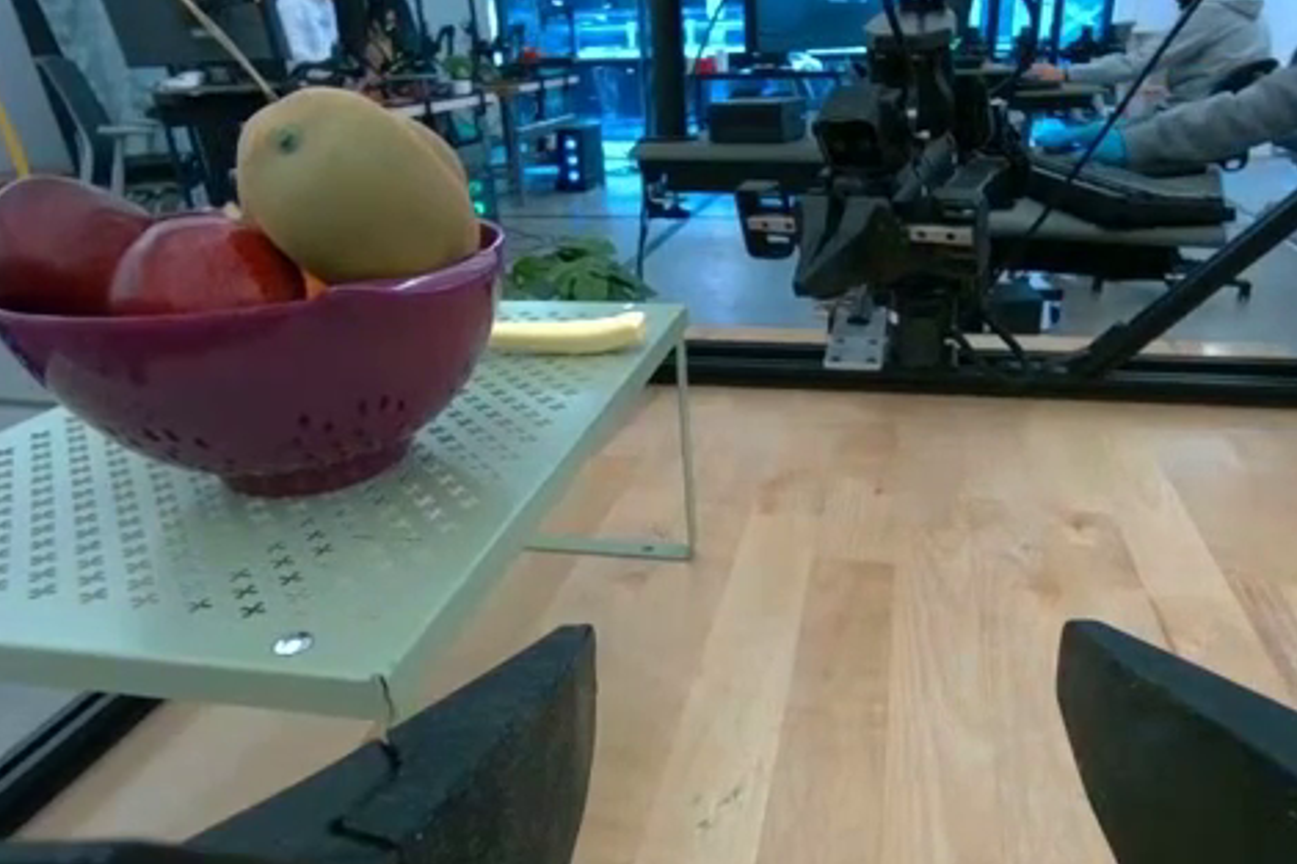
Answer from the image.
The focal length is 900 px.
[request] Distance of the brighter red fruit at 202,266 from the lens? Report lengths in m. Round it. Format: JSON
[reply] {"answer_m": 0.23}
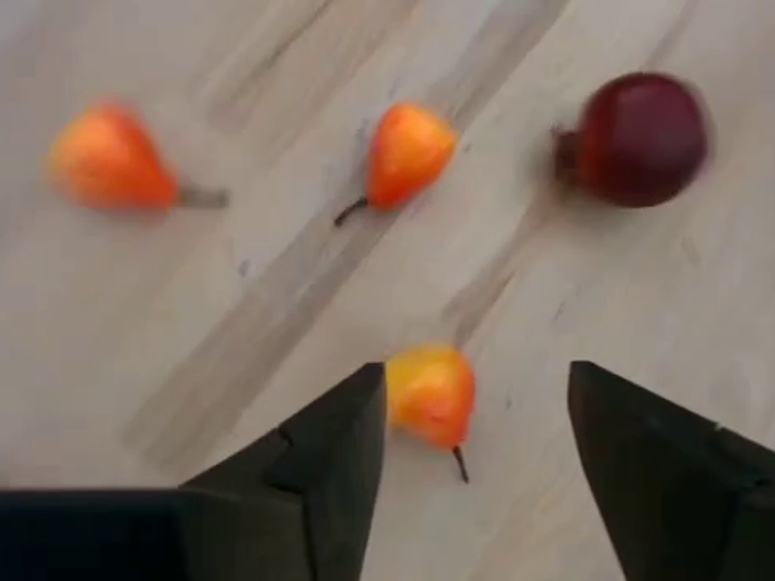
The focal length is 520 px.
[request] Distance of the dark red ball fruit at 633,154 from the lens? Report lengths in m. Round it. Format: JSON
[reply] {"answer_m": 0.17}
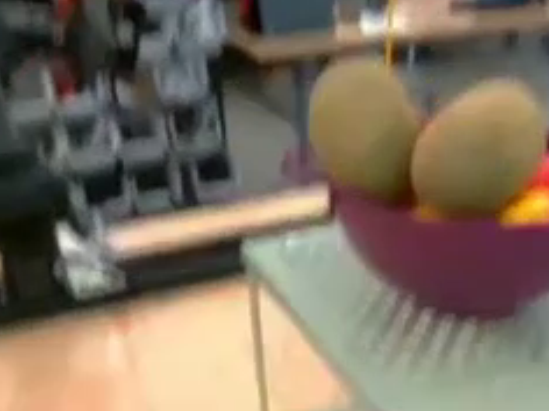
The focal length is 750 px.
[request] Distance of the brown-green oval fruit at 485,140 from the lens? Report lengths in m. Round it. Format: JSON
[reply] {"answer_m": 0.31}
